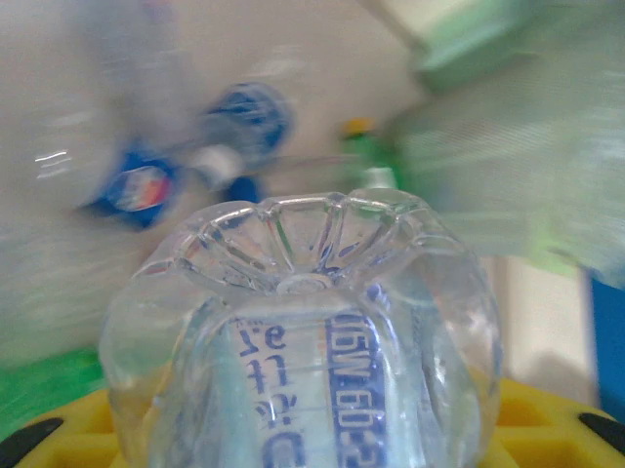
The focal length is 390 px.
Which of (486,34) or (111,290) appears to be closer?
(111,290)

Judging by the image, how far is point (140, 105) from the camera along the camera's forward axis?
10.74 inches

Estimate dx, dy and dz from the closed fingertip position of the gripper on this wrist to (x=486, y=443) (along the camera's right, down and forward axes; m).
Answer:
(0.025, -0.003, -0.036)

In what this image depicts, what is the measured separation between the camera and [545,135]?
339 mm

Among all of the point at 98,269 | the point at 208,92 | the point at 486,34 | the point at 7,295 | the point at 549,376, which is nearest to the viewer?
the point at 7,295

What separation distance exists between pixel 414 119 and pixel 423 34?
24.9 centimetres

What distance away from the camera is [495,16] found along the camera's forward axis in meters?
0.519

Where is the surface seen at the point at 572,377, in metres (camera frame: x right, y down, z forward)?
(0.465, 0.259, 0.680)

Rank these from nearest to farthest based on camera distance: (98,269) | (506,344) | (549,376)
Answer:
(98,269)
(549,376)
(506,344)

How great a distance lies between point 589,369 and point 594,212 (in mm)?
493

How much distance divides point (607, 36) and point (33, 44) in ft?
1.421

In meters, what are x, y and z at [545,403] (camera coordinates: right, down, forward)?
(0.041, 0.030, 0.066)

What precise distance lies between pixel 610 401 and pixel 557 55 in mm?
600

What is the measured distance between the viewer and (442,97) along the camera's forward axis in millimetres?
448

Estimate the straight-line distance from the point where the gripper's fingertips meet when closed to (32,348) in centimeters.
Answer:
23.1

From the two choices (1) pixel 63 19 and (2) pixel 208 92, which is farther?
(2) pixel 208 92

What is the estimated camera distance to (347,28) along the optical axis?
513mm

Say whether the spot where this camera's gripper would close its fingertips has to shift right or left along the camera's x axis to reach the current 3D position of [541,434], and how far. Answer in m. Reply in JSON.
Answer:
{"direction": "right", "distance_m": 0.033}

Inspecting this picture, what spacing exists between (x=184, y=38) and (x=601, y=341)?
787 mm

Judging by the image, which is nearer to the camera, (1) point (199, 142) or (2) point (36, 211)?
(2) point (36, 211)

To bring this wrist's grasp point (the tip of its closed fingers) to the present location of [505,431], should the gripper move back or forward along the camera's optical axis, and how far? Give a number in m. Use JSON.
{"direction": "back", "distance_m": 0.035}

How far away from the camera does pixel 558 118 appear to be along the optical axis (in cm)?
32.8

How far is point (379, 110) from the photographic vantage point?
536 mm

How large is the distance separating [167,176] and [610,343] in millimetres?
764

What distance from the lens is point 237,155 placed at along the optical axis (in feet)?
1.019

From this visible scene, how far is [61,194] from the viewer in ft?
0.846

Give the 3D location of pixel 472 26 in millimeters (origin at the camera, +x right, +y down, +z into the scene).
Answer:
(227, -296, 543)
